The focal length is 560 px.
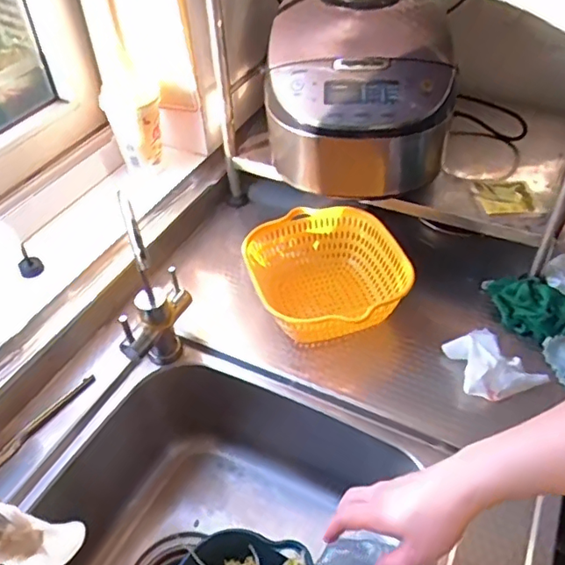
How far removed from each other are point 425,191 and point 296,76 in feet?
0.804

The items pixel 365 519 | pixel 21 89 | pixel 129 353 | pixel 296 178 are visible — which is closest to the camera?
pixel 365 519

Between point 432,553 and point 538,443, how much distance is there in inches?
4.64

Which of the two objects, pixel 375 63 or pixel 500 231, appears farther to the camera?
pixel 500 231

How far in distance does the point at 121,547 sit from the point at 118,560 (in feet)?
0.047

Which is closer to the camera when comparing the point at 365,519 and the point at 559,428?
the point at 559,428

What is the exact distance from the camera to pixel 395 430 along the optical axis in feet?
2.130

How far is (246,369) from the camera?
2.346ft

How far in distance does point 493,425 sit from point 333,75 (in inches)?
18.30

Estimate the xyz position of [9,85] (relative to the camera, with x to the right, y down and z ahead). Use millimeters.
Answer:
(-432, -312, 880)

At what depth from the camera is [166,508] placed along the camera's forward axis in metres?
0.780

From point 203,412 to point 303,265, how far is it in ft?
0.827

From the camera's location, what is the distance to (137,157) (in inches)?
33.74

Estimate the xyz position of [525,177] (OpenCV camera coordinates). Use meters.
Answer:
(0.375, -0.162, 0.848)

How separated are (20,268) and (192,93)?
0.362 meters

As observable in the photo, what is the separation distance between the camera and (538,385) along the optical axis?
666 millimetres

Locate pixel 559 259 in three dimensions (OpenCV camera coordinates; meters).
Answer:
(0.408, -0.034, 0.812)

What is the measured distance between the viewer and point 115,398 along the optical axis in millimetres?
718

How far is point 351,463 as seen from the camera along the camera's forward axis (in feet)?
2.347

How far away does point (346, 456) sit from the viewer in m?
0.708

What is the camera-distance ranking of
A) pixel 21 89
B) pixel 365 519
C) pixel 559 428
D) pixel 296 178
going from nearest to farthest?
1. pixel 559 428
2. pixel 365 519
3. pixel 296 178
4. pixel 21 89

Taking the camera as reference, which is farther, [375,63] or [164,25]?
[164,25]

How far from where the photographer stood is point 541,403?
664 millimetres
